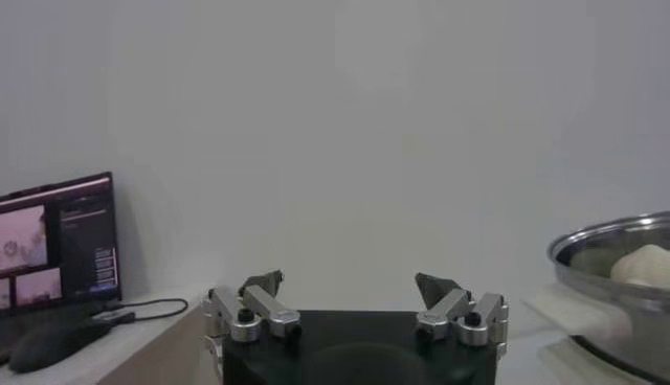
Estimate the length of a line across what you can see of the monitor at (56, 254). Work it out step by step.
Actual size ≈ 23.3 cm
Edges: (51, 185), (60, 304)
Size in the image = √((60 - 51)² + (304 - 185)²) = 119 px
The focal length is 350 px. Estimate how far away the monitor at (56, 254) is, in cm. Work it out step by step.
Distance from the camera = focal length × actual size / size in the image = 350 × 23.3 / 119 = 68.5 cm
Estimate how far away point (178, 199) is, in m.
0.675
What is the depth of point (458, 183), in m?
0.619
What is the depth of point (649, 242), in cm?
40.4
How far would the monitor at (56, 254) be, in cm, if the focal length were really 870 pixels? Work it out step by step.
Distance from the camera = focal length × actual size / size in the image = 870 × 23.3 / 119 = 170.3 cm
